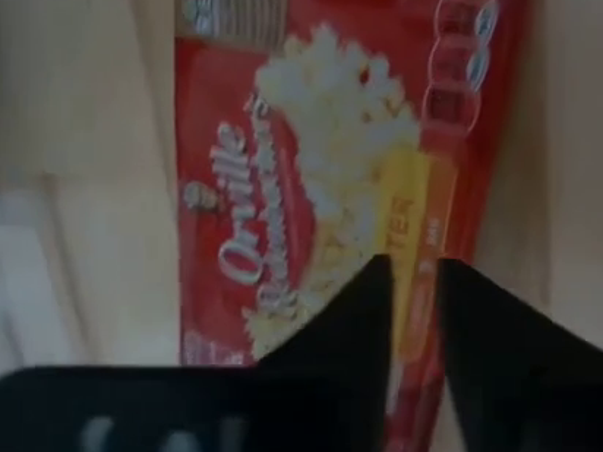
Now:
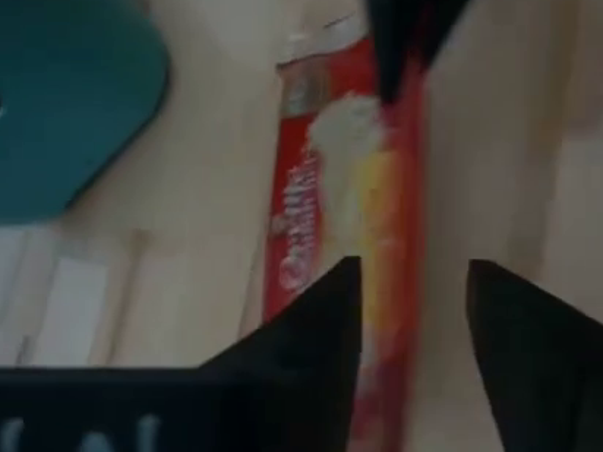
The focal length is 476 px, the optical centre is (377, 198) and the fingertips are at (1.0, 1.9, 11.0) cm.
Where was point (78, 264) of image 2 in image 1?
[7, 230]
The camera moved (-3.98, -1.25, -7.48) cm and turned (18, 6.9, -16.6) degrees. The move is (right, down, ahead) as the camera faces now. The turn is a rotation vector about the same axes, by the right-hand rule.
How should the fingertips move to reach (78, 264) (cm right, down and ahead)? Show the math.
In image 1: (7, 230)
Lens distortion: small
Without the rotation = (7, 230) rotated by (-18, -6.9, 16.6) degrees = (-127, 261)
Shift in x = -127 - 78 = -205 px
Pixels from centre = -127 - 377 = -504 px
Depth = (focal length · move right - pixels from centre · move ahead) / shift = (476 · (-3.98) - (-504) · (-7.48)) / (-205) = (-1894.48 - 3769.92) / (-205) = -5664.4 / (-205) = 27.6 cm
Right of the camera ≈ -17.6 cm
Down from the camera ≈ 3.8 cm
Offset = (right, down, depth) - fingertips = (-17.6, 3.8, 27.6) - (1.0, 1.9, 11.0) = (-18.6, 1.9, 16.6) cm
If I closed now, would that point be between the fingertips? no
